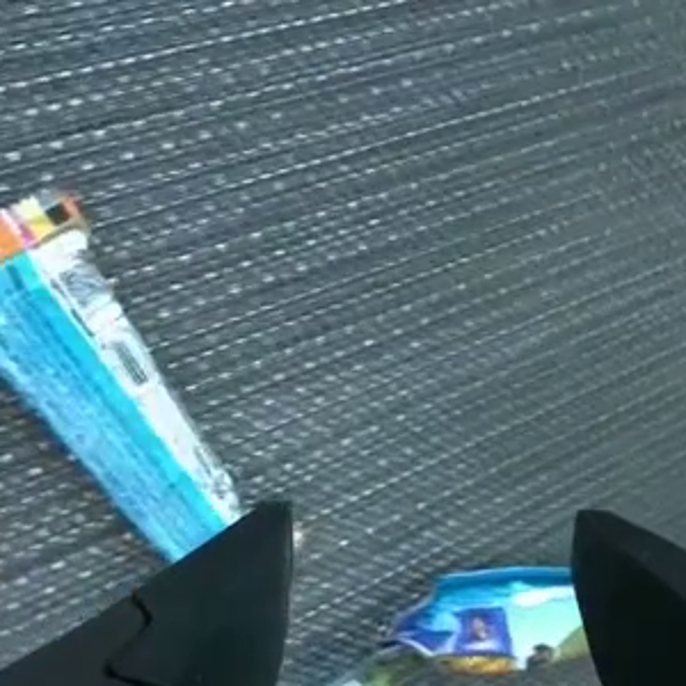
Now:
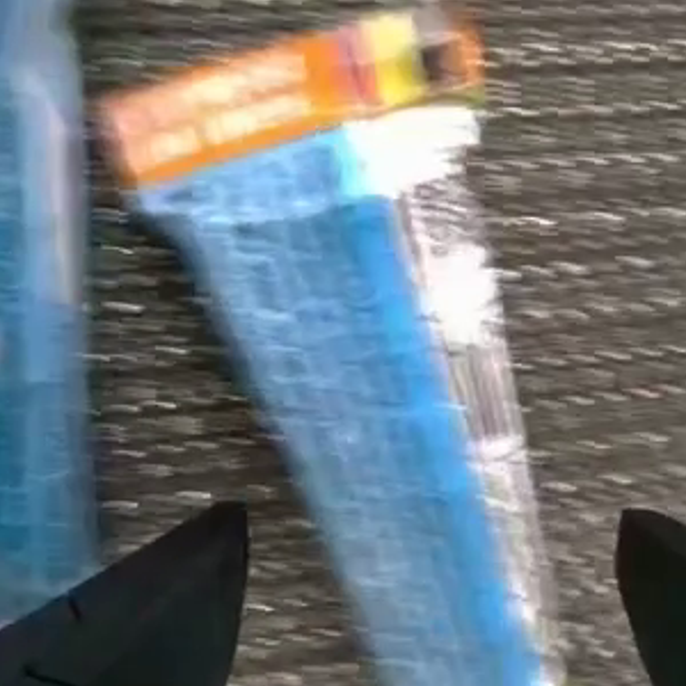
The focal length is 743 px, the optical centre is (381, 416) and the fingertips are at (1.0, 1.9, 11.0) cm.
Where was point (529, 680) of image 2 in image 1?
[202, 497]
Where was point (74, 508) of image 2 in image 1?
out of view
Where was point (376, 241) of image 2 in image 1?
[49, 305]
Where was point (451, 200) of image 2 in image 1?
[80, 276]
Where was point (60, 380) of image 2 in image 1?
out of view
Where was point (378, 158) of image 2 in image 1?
[39, 266]
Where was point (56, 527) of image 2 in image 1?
out of view
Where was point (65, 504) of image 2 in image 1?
out of view
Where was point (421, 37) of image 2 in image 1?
[43, 205]
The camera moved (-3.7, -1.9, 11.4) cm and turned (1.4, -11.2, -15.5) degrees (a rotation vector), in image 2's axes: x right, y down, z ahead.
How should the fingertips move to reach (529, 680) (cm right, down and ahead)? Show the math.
Match in image 1: (202, 497)
Lens distortion: small
Corrected for the turn = (202, 497) rotated by (-1.4, 11.2, 15.5) degrees = (332, 482)
Shift in y = 482 - 680 = -198 px
Pixels from centre = 482 - 416 = 66 px
Depth = (focal length · move down - pixels from centre · move ahead) / shift = (743 · (-1.9) - 66 · 11.4) / (-198) = (-1411.7 - 752.4) / (-198) = -2164.1 / (-198) = 10.9 cm
Right of the camera = (x - centre x) · depth / focal length = (529 - 381) · 10.9 / 743 = 2.2 cm
Down from the camera = (y - centre y) · depth / focal length = (680 - 416) · 10.9 / 743 = 3.9 cm
From the fingertips = (right, down, depth) - fingertips = (2.2, 3.9, 10.9) - (1.0, 1.9, 11.0) = (1.2, 2.0, -0.1) cm
Between the fingers? no
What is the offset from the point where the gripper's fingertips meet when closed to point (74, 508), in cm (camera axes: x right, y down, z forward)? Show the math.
Match in image 1: out of view, so can't triangulate
Depth ≈ 10.1 cm
Right of the camera = (x - centre x) · depth / focal length = (74 - 381) · 10.1 / 743 = -4.2 cm
Down from the camera = (y - centre y) · depth / focal length = (508 - 416) · 10.1 / 743 = 1.3 cm
From the fingertips = (right, down, depth) - fingertips = (-4.2, 1.3, 10.1) - (1.0, 1.9, 11.0) = (-5.2, -0.6, -0.9) cm
Between the fingers? no
